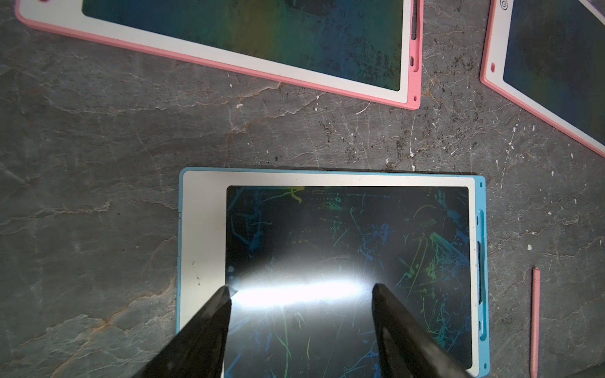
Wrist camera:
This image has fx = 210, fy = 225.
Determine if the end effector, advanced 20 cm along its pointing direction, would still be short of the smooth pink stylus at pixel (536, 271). No.
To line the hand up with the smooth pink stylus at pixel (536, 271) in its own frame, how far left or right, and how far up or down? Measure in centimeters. 26.9 cm right / 10.5 cm down.
